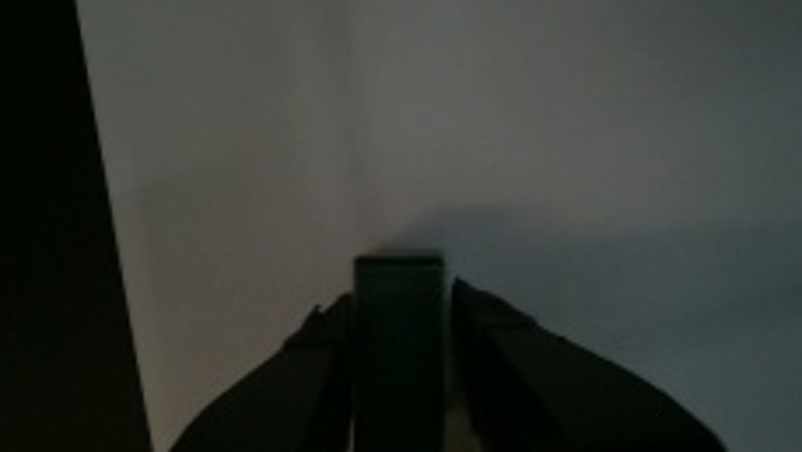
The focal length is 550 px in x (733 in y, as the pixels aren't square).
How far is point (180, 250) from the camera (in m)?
0.165
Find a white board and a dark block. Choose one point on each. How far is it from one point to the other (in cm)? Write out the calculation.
White board: pixel (457, 50), depth ≈ 15.4 cm
Dark block: pixel (393, 359), depth ≈ 12.2 cm
Difference in the image plane ≈ 6.3 cm
Depth difference = 15.4 - 12.2 = 3.2 cm
Straight-line distance = sqrt(difference in the image plane^2 + depth difference^2) = sqrt(6.3^2 + 3.2^2) = 7.1 cm
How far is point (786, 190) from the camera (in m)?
0.144
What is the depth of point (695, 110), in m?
0.147
